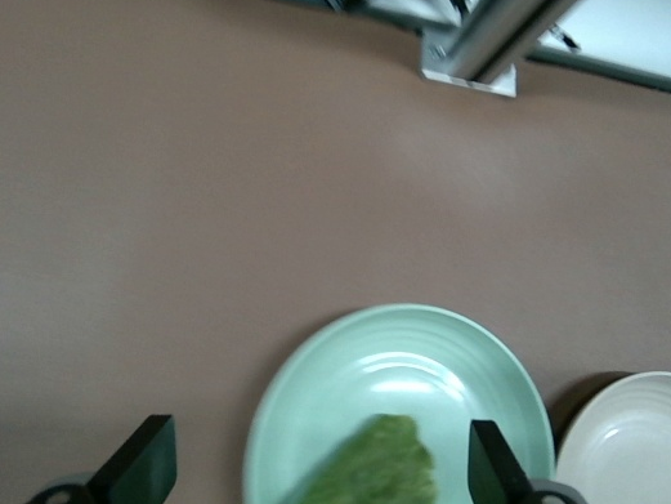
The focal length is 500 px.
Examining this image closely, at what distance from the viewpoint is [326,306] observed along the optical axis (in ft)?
1.089

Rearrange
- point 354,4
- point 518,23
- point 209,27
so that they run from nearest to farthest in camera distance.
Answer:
1. point 518,23
2. point 209,27
3. point 354,4

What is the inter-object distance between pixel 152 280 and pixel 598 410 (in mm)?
319

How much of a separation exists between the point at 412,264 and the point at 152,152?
0.619 feet

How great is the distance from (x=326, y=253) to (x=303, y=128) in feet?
0.295

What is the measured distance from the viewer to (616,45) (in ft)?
1.407

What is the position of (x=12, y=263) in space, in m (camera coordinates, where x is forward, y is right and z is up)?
(0.293, -0.187, -0.007)

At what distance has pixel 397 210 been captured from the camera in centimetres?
35.7

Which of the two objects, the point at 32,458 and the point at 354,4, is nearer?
the point at 32,458

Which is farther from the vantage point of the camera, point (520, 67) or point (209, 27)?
point (520, 67)

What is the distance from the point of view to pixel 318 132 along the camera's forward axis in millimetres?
354

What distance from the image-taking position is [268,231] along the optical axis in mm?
332

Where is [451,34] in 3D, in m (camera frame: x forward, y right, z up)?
(0.392, 0.092, 0.173)

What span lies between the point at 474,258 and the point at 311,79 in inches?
6.94

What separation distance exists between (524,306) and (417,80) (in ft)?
0.621

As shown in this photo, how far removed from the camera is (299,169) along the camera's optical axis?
345mm

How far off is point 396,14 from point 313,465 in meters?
0.330

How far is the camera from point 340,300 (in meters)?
0.335

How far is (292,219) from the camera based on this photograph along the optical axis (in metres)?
0.338

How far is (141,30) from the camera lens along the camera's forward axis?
0.338m

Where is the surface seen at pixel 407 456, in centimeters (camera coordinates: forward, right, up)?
(31.3, 4.6, -13.0)

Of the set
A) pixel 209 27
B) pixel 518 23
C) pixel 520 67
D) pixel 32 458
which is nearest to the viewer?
pixel 32 458

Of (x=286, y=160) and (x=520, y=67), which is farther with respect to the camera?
(x=520, y=67)
